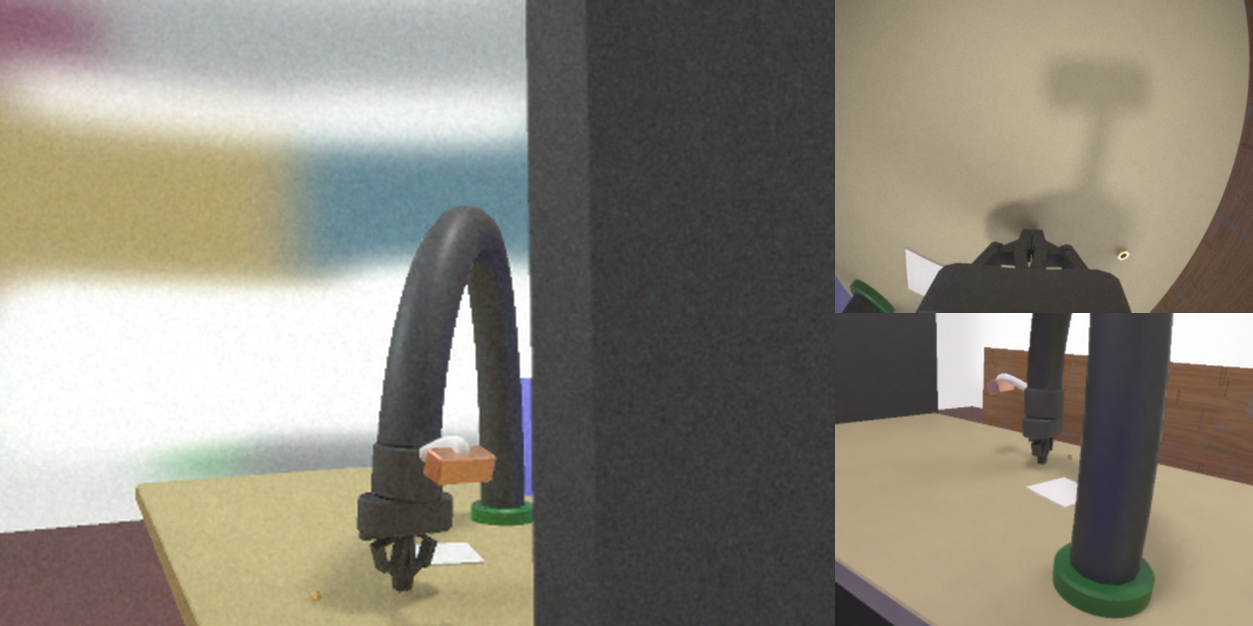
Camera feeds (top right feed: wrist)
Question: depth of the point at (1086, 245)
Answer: ~5.7 in

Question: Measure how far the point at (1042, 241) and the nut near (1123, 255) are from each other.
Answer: ~3.2 in

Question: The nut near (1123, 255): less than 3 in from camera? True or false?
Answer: false

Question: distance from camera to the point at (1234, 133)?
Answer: ~4.8 in

